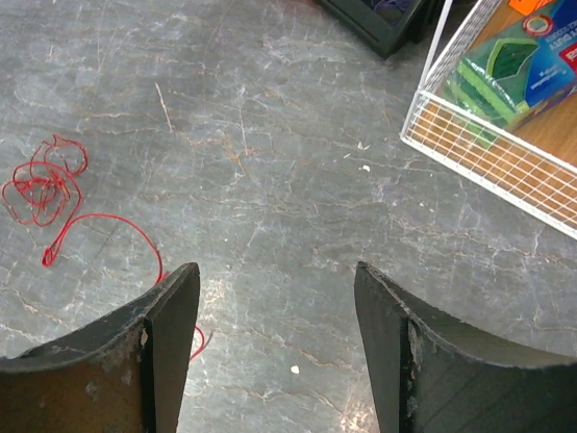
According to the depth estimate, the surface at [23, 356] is 7.2 cm from the camera.
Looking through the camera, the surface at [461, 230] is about 38.1 cm away.
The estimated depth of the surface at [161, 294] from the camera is 11.2 cm.
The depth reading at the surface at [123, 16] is 49.6 cm.
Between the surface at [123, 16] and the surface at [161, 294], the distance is 49.7 cm.
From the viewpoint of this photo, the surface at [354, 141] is 41.8 cm away.
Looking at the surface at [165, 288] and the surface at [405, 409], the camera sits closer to the surface at [405, 409].
